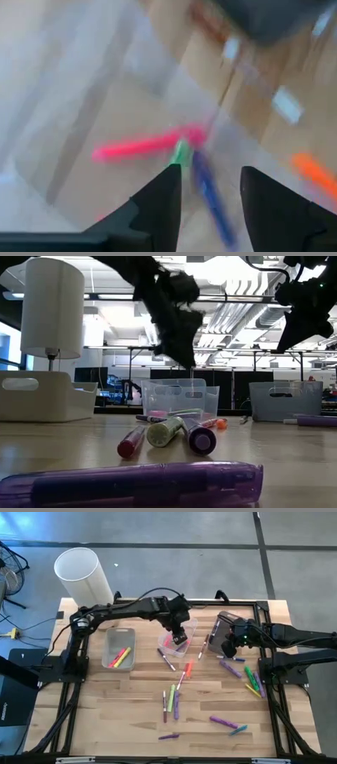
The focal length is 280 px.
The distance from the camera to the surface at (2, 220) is 20.3 cm.
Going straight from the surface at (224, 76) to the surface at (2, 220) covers 20.0 cm.
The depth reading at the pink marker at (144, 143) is 21.4 cm.
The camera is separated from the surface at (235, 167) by 22.4 cm.
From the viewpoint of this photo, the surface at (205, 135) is 22.5 cm away.
